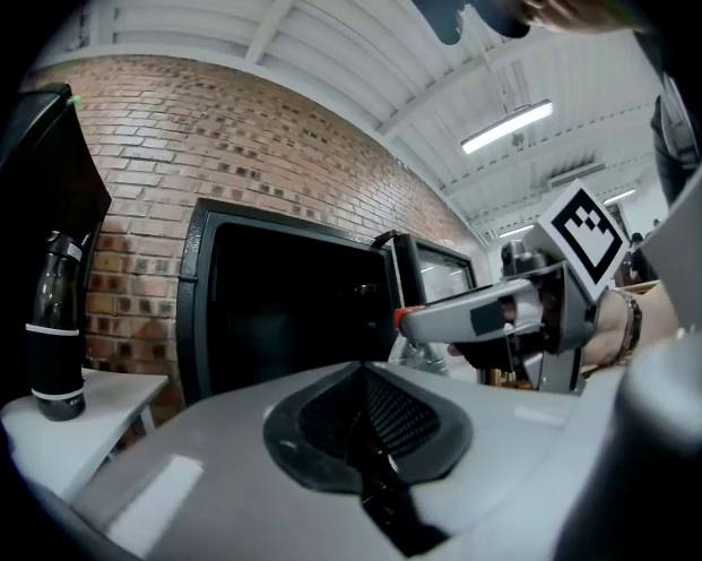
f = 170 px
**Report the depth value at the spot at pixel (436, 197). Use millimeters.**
2090 mm

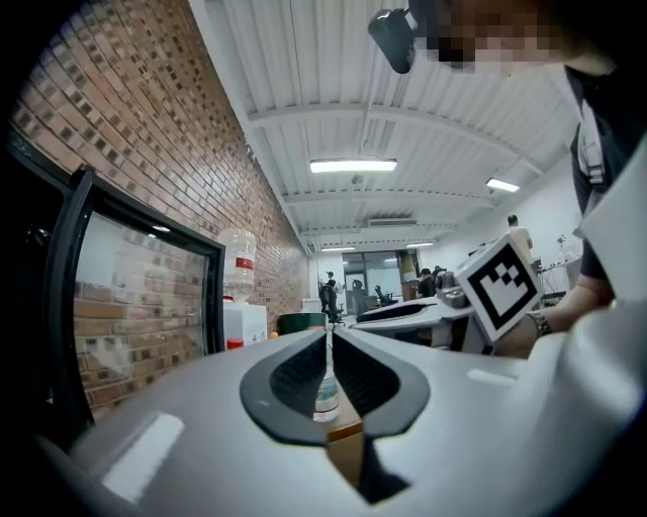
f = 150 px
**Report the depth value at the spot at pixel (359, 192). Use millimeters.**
2986 mm

